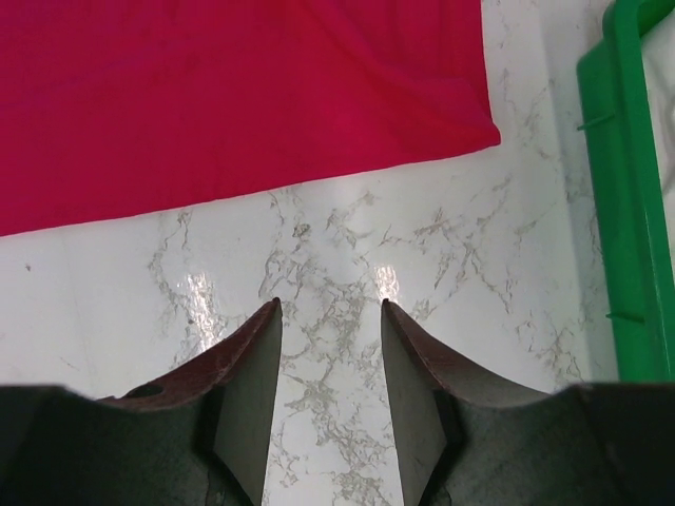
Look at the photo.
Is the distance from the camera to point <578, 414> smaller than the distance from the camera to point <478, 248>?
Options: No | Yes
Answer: Yes
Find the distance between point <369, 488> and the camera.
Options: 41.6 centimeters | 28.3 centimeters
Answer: 28.3 centimeters
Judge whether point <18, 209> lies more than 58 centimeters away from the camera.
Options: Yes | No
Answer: No
